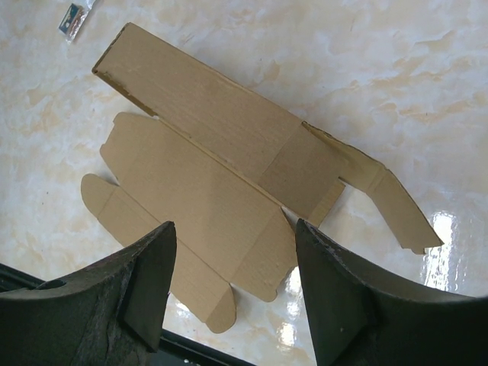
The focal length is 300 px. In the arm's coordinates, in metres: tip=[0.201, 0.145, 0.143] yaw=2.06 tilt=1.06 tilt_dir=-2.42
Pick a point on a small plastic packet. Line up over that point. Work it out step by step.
Small plastic packet: pixel (78, 11)
Spot straight below the gripper: (294, 226)
Offset right in the image ≈ -0.277 m
Offset up in the image ≈ 0.281 m
Image right, in the arm's axes = (cos(yaw), sin(yaw)) = (cos(2.06), sin(2.06)) = (-0.470, 0.883)
Image up, in the arm's axes = (-sin(yaw), cos(yaw)) = (-0.883, -0.470)
Move = offset right × image right + offset up × image up = -0.277 × (-0.470, 0.883) + 0.281 × (-0.883, -0.470) = (-0.118, -0.377) m
Goal = tip + move = (0.201, 0.145) + (-0.118, -0.377) = (0.083, -0.232) m
Length of the move = √((-0.118)² + (-0.377)²) = 0.395 m
Lined up before moving (within 0.02 m)? 0.395 ≥ 0.02, so no
